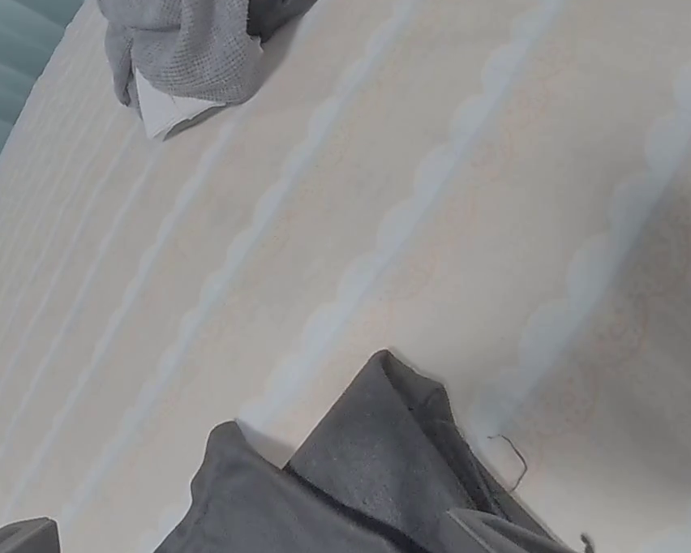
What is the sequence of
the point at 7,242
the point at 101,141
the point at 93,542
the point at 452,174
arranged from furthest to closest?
the point at 7,242, the point at 101,141, the point at 93,542, the point at 452,174

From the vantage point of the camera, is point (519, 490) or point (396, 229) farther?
point (396, 229)

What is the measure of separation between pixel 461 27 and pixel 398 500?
218 mm

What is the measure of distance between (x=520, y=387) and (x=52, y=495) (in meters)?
0.371

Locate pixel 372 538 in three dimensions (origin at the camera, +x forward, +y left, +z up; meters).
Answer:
(0.141, -0.014, -0.096)

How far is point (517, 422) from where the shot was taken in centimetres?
14.3

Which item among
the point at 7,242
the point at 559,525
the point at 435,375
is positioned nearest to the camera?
the point at 559,525

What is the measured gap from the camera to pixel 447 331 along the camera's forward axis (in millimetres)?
165

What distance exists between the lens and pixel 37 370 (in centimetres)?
35.5

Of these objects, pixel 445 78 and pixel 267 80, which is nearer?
pixel 445 78

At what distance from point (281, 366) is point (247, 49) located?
19.1 centimetres

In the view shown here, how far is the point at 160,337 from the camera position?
0.821ft

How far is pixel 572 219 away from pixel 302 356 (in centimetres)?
12.6

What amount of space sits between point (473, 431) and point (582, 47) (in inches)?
6.50

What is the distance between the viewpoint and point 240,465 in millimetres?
182

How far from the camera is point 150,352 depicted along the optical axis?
25.2 centimetres

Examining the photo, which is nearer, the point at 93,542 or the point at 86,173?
the point at 93,542

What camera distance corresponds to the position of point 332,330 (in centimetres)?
19.0

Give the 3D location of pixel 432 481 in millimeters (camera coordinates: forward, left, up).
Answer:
(142, -34, -71)

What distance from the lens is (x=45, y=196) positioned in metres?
0.491

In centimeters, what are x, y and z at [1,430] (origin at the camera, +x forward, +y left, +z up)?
(38.3, 41.7, -18.9)

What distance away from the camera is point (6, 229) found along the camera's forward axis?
0.602 metres

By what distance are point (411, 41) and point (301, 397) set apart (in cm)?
19.1
